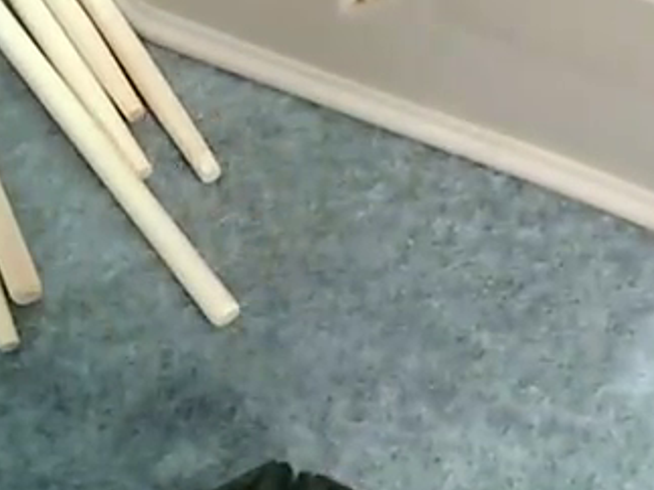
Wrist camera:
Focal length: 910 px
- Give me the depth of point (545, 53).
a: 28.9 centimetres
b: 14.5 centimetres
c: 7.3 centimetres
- b
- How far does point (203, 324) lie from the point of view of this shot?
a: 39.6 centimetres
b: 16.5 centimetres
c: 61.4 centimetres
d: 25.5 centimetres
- b
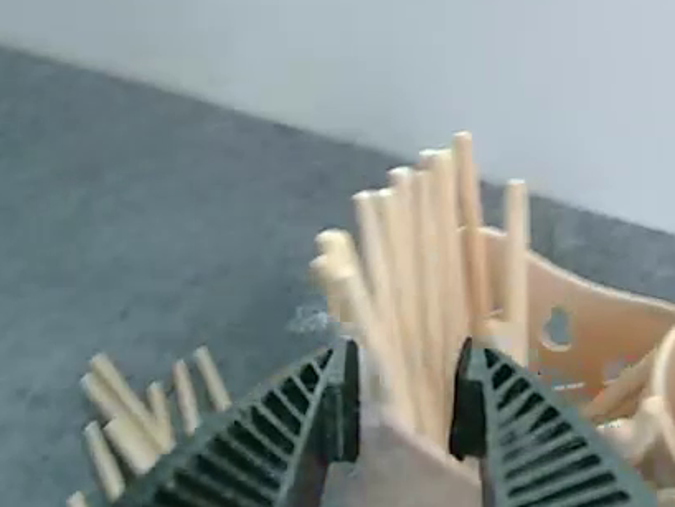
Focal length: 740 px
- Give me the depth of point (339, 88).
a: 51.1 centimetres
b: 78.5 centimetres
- a
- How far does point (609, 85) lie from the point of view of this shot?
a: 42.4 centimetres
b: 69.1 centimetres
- a
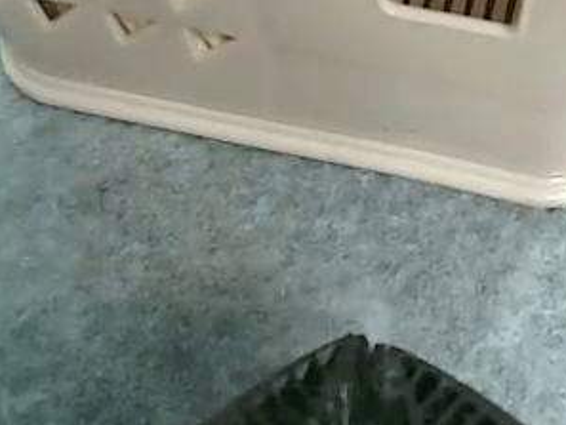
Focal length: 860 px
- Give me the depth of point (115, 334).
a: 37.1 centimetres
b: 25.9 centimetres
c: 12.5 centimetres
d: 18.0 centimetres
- d
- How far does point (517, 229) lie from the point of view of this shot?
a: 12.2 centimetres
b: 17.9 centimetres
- b
